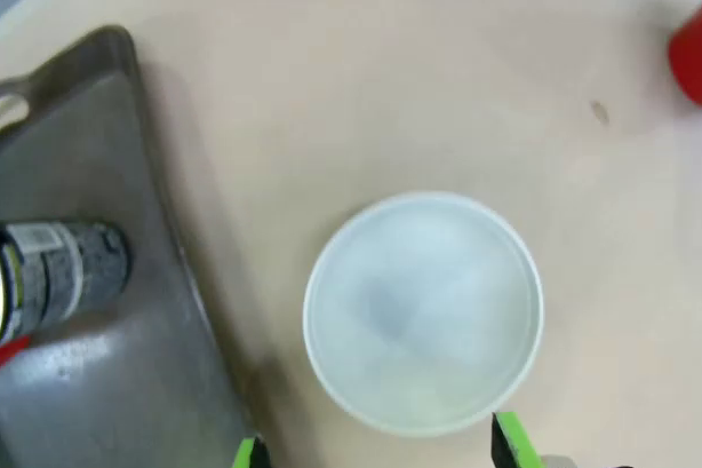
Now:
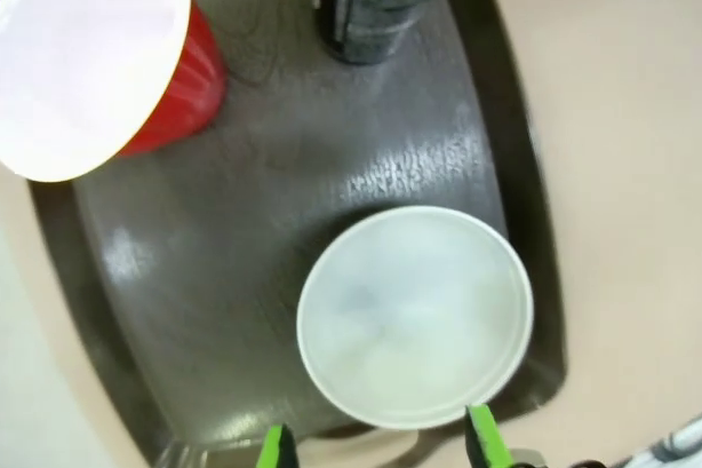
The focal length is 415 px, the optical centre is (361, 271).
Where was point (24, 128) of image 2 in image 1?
out of view
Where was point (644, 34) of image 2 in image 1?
[425, 190]
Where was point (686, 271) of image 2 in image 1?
hidden
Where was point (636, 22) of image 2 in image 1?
[412, 176]
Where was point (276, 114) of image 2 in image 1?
[63, 341]
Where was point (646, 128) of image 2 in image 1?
[423, 316]
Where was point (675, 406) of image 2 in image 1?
out of view
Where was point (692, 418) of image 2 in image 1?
out of view
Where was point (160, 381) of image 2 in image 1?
out of view
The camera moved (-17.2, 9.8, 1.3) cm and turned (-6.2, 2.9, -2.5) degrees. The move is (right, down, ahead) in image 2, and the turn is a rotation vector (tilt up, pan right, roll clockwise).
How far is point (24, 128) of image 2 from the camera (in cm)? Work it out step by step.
In image 1: out of view, so can't triangulate
Depth by eye ≈ 10.4 cm
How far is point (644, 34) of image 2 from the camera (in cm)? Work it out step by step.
In image 1: (425, 190)
Lens distortion: too large to triangulate
Depth by eye ≈ 20.7 cm
